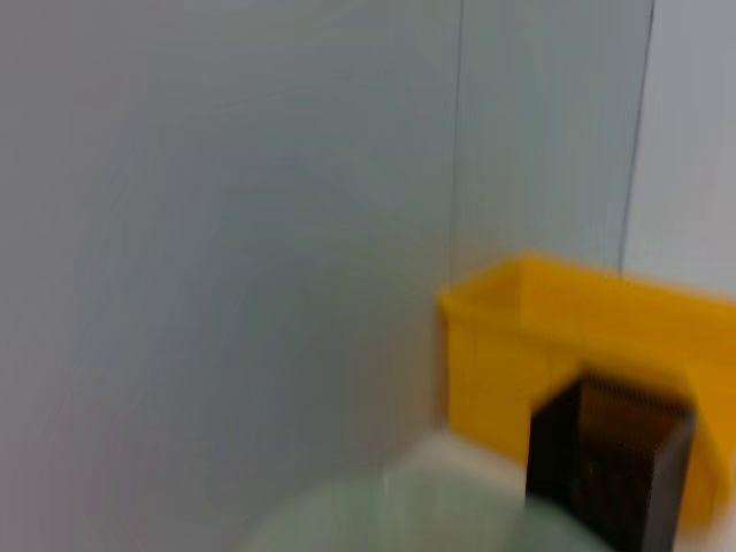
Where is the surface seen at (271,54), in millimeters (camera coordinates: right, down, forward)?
(-46, -119, 371)

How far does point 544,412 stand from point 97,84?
0.30 metres

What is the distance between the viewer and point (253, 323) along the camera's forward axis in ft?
1.32

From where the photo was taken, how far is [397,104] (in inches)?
18.30

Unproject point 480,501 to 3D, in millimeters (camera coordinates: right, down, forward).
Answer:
(74, 138, 434)

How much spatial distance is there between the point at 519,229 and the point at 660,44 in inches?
13.03

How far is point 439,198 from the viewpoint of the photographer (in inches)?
20.87

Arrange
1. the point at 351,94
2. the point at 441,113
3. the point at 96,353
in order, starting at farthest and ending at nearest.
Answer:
1. the point at 441,113
2. the point at 351,94
3. the point at 96,353

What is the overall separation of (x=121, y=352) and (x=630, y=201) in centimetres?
70.3

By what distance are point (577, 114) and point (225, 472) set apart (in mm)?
496

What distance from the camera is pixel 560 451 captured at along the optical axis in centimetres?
40.4

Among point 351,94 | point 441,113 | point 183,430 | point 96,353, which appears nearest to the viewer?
point 96,353

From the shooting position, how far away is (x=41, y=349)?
0.31m

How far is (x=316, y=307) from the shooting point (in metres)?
0.44

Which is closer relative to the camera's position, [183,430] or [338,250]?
[183,430]

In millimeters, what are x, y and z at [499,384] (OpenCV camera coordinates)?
(107, 81, 538)

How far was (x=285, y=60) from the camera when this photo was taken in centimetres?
38.0

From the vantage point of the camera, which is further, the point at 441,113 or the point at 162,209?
the point at 441,113

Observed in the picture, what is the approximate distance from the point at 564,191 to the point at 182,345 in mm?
475

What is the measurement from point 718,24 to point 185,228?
2.227 feet

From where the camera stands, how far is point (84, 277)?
1.032ft

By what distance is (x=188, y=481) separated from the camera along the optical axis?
0.39 meters

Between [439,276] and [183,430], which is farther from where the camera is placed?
[439,276]
